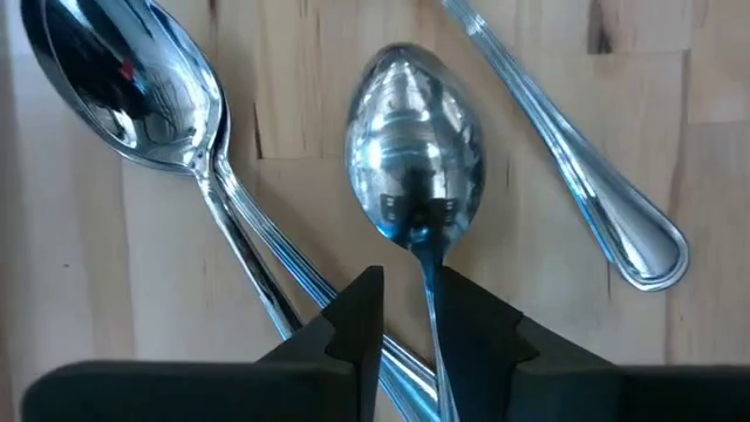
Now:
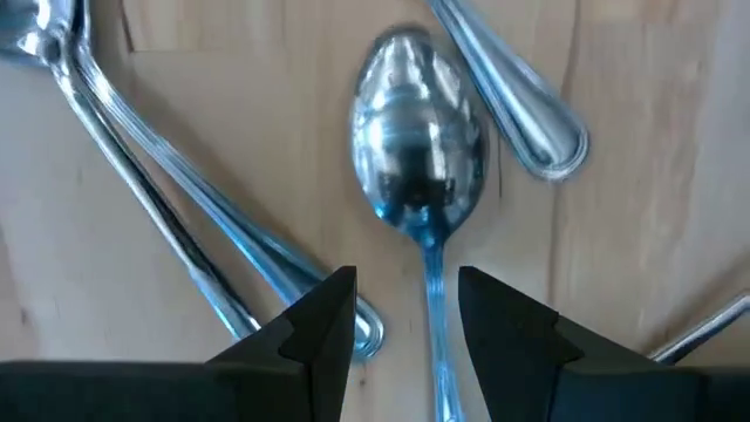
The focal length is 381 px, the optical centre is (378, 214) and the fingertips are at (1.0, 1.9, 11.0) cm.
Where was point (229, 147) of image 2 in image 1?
[337, 237]
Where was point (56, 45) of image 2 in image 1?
[202, 156]
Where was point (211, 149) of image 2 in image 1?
[320, 239]
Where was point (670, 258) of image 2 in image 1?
out of view
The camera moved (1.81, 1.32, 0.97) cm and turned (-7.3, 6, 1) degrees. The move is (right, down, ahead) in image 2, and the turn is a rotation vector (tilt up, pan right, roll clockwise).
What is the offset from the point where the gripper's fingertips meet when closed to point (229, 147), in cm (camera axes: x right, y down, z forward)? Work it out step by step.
In image 1: (337, 237)
Lens distortion: small
With the camera's turn undone = (337, 237) rotated by (7.3, -6, -1) degrees = (296, 189)
Disparity in x = 296 - 229 = 67 px
Pixels from centre = 296 - 378 = -82 px
Depth = (focal length * move right - pixels from centre * move ahead) / disparity = (381 * 1.81 - (-82) * 0.97) / 67 = (689.61 - (-79.54)) / 67 = 769.15 / 67 = 11.5 cm
Right of the camera = (x - centre x) * depth / focal length = (229 - 378) * 11.5 / 381 = -4.5 cm
Down from the camera = (y - centre y) * depth / focal length = (147 - 214) * 11.5 / 381 = -2.0 cm
From the fingertips = (right, down, depth) - fingertips = (-4.5, -2.0, 11.5) - (1.0, 1.9, 11.0) = (-5.5, -3.9, 0.5) cm
If I closed now, would that point be between the fingertips? no
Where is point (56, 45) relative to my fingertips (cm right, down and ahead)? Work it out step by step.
In image 1: (202, 156)
Lens distortion: small
With the camera's turn undone = (202, 156) rotated by (7.3, -6, -1) degrees = (143, 104)
Disparity in x = 143 - 56 = 87 px
Pixels from centre = 143 - 378 = -235 px
Depth = (focal length * move right - pixels from centre * move ahead) / disparity = (381 * 1.81 - (-235) * 0.97) / 87 = (689.61 - (-227.95)) / 87 = 917.56 / 87 = 10.5 cm
Right of the camera ~ -9.0 cm
Down from the camera ~ -4.8 cm
From the fingertips = (right, down, depth) - fingertips = (-9.0, -4.8, 10.5) - (1.0, 1.9, 11.0) = (-10.0, -6.7, -0.5) cm
If I closed now, would that point be between the fingertips? no
